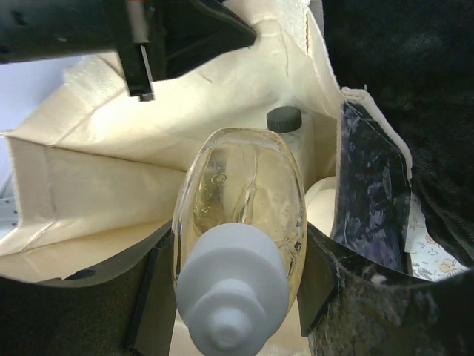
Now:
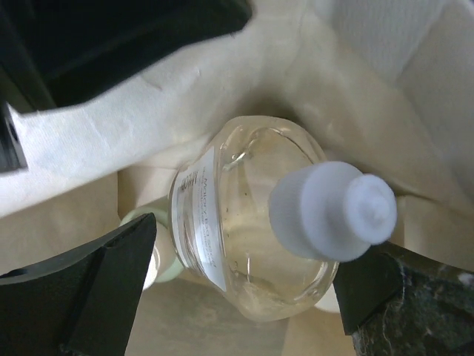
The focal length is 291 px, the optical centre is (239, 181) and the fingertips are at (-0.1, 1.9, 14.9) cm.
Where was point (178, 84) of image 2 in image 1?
[221, 79]
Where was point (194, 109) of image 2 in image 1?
[230, 96]
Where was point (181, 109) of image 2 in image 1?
[221, 95]
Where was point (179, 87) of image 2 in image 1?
[221, 81]
